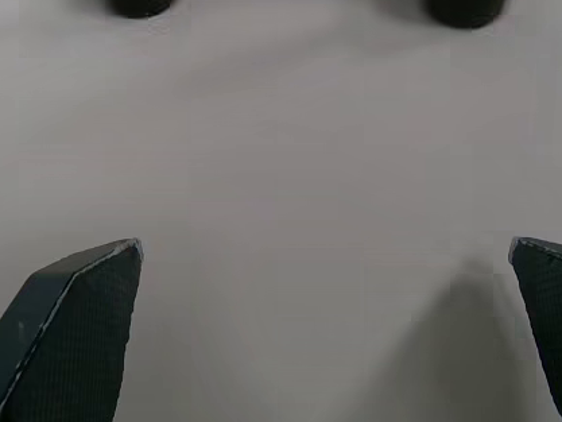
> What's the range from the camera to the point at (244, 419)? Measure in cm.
I'd estimate 9.5cm.
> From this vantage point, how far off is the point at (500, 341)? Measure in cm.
It's about 10.3cm away.
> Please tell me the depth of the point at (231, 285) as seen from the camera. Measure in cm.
Approximately 10.8cm.
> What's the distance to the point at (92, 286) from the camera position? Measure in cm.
It's 7.9cm away.
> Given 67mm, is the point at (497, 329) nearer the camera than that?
no
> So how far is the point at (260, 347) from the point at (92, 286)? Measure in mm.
Looks like 37mm.
